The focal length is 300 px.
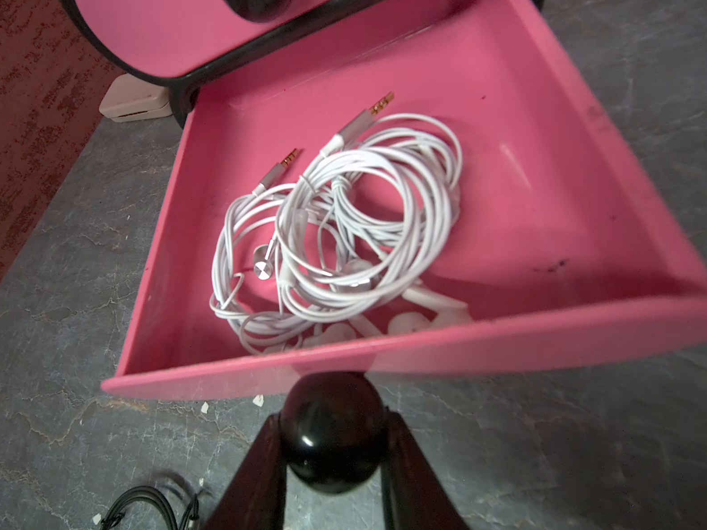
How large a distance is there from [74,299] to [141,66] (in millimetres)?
317

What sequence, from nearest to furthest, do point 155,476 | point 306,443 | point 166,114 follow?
point 306,443, point 155,476, point 166,114

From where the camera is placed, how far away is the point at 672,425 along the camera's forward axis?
0.14 m

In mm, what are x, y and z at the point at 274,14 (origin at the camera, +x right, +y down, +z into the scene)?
(-36, -104, 130)

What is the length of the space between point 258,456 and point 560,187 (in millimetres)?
116

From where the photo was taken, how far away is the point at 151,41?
138 millimetres

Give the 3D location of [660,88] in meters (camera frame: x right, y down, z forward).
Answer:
(0.183, -0.099, 0.195)

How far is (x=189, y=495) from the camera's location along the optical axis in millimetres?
201

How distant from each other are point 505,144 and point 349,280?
78 mm

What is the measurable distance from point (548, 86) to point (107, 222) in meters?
0.46

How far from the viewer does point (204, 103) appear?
166mm

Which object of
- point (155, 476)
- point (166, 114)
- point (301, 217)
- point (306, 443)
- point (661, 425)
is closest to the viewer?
point (306, 443)

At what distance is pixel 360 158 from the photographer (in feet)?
0.38

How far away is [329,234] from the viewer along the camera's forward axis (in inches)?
5.05

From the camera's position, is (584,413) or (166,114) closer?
(584,413)

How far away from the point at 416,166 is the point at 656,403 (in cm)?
14.8

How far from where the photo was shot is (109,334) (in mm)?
287

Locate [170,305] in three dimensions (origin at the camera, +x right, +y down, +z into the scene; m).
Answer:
(-0.083, 0.017, 0.130)

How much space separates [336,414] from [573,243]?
86 mm

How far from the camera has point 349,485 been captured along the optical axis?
79 millimetres

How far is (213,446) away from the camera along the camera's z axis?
20.8cm

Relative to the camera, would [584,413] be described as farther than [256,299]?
Yes

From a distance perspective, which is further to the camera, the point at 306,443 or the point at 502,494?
the point at 502,494
